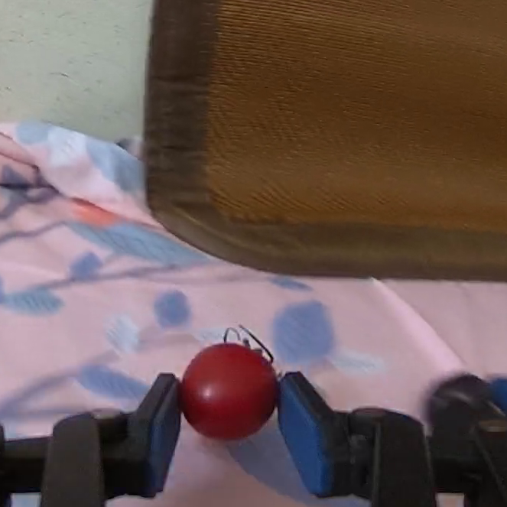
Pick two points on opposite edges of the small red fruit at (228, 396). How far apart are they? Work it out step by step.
Physical size ≈ 2.5 cm
Edges: (228, 342), (228, 440)
Size in pixels = 440 − 342 = 98 px
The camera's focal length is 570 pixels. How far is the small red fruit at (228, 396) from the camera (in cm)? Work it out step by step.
Depth = focal length × physical size / size in pixels = 570 × 2.5 / 98 = 14.5 cm
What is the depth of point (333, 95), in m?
0.34
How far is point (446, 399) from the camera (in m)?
0.20
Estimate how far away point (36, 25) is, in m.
0.29
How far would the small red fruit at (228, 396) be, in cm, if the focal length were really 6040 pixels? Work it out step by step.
Depth = focal length × physical size / size in pixels = 6040 × 2.5 / 98 = 154.1 cm
